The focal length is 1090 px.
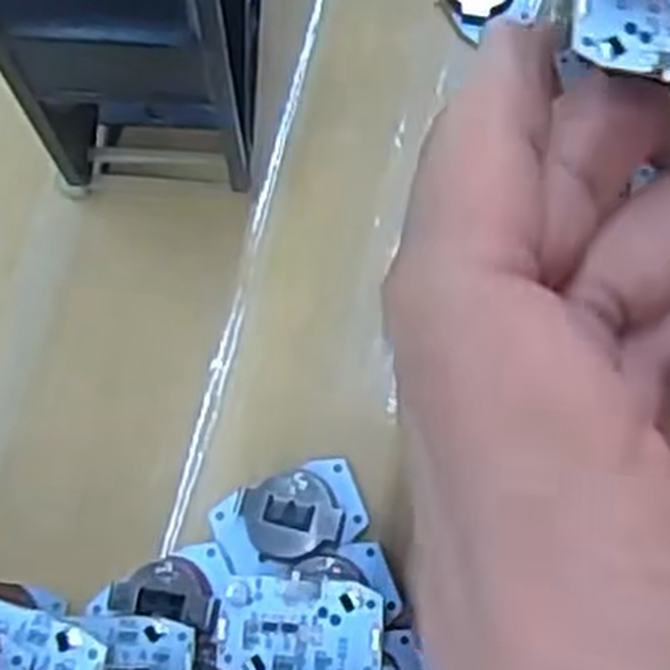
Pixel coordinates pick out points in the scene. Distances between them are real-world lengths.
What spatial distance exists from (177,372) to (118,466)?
0.91 inches

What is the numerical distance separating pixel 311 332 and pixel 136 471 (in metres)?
0.047

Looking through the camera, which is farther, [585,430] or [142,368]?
[142,368]

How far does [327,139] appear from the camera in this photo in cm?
24.4

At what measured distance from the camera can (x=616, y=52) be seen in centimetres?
15.7

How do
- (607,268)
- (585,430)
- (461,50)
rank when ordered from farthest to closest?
(461,50) > (607,268) > (585,430)

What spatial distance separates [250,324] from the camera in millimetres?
237

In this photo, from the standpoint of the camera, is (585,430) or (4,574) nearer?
(585,430)

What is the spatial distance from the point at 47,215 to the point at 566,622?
0.165 meters

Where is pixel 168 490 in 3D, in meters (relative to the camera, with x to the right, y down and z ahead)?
(-0.034, 0.032, 0.230)

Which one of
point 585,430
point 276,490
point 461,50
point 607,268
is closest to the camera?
point 585,430

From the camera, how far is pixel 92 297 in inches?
9.48

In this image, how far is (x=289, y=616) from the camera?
0.191 metres

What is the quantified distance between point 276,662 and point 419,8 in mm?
147

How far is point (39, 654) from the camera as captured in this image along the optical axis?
0.179m

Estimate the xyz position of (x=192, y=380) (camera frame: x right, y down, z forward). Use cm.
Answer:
(-3.0, 1.0, 23.8)

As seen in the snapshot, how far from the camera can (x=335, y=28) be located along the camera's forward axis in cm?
25.0

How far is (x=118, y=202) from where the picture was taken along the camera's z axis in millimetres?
243

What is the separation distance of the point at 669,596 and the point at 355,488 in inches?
4.55

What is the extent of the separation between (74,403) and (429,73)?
0.106m

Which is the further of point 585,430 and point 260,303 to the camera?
point 260,303

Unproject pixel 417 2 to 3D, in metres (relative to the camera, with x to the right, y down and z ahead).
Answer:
(0.019, -0.076, 0.249)

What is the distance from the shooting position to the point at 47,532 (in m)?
0.227
